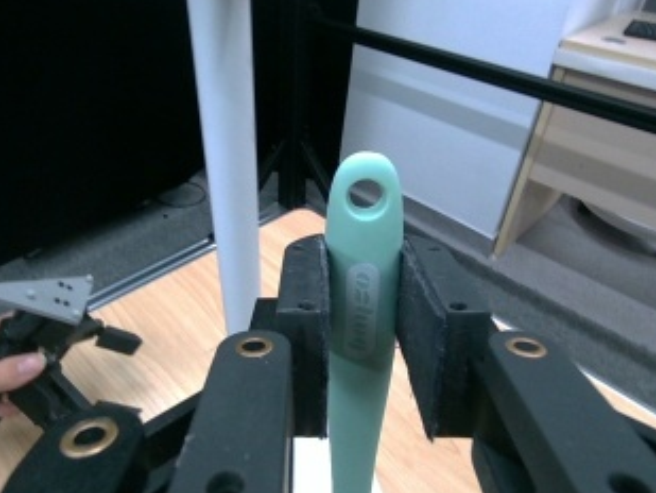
When you look at this picture and think about how far things are from the camera, which would you say is nearer, point (468, 451) or point (24, 277)?
point (468, 451)
Report the depth value at point (440, 421).
0.08 metres
For this image, determine the depth of point (516, 277).
1.57 metres
I'd like the distance from the camera to point (393, 11).
1.48 metres
Point (502, 445) is how far from the camera?
0.07 metres
i need the depth for point (480, 100)
1.43 metres
